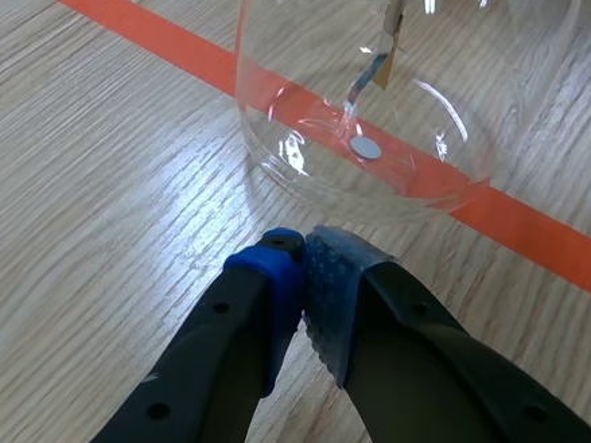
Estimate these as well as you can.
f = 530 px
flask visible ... True.
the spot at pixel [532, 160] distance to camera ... 199 millimeters.
